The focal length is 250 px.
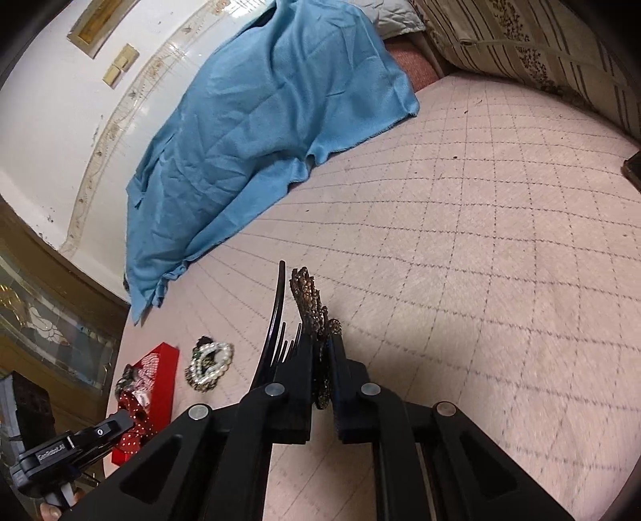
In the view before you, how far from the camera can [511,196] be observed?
0.153m

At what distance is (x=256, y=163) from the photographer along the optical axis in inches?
17.79

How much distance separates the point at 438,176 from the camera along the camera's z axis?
0.219m

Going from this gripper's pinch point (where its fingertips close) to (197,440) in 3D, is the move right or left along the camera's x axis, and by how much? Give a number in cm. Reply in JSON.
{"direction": "left", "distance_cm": 3.5}

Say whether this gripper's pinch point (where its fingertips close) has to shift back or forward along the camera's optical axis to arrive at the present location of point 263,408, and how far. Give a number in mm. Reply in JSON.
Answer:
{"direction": "back", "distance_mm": 61}

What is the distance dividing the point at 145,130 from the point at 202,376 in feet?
2.890

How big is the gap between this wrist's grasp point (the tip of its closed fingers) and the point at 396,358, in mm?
66

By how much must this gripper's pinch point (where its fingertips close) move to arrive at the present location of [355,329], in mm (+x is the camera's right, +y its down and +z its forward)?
(31, 6, 65)

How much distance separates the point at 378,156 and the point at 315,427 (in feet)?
1.092

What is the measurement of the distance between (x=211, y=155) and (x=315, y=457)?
523 mm

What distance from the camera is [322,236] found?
290 millimetres

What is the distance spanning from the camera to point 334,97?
386 millimetres

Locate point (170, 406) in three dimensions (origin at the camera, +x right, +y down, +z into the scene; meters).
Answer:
(-0.226, 0.201, 0.294)

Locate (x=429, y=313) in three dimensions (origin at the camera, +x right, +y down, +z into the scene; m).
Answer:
(0.081, 0.026, 0.160)

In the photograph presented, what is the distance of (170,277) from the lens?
0.615 meters

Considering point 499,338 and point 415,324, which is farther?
point 415,324

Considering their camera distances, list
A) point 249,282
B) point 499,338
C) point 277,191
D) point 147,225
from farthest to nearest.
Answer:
point 147,225
point 277,191
point 249,282
point 499,338

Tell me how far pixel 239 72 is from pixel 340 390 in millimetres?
527

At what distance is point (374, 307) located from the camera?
7.65 inches

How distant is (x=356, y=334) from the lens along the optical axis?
0.191 m

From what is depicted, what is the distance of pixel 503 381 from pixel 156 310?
74.1cm

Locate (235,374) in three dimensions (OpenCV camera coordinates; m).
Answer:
(-0.091, 0.111, 0.253)

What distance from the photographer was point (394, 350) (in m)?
0.163

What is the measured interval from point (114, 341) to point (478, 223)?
5.018 feet

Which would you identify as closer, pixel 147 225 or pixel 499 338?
pixel 499 338

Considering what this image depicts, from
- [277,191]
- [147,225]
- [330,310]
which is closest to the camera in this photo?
[330,310]

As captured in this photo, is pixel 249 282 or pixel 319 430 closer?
pixel 319 430
